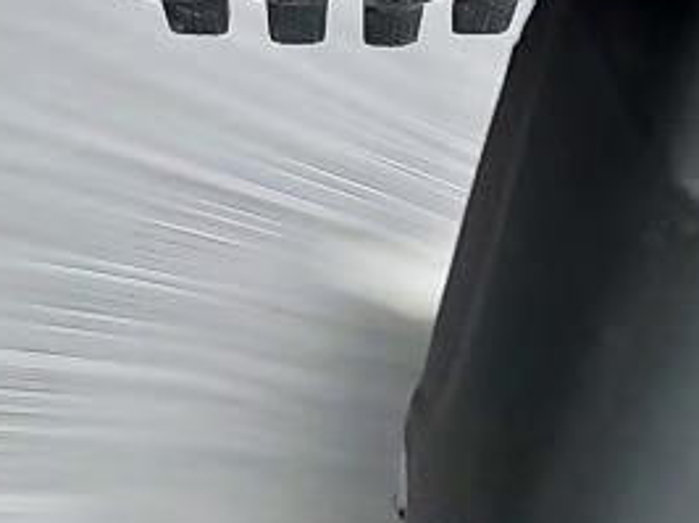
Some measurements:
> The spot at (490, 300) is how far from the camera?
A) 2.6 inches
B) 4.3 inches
A)
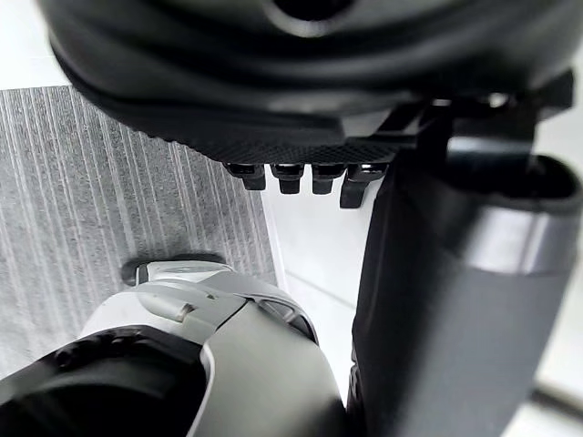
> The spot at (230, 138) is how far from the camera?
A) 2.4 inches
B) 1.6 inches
A)
